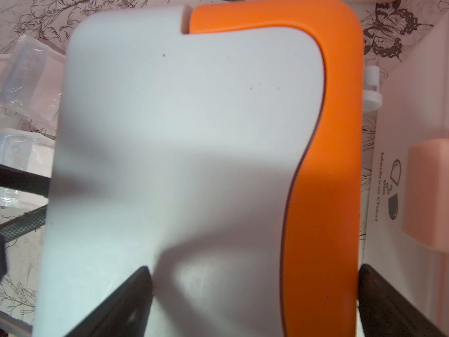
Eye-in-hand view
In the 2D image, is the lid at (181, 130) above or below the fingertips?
above
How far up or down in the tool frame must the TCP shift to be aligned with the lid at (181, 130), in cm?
5.3 cm up
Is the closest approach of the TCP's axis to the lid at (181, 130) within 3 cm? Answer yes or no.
no
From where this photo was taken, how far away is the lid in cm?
9.7 cm
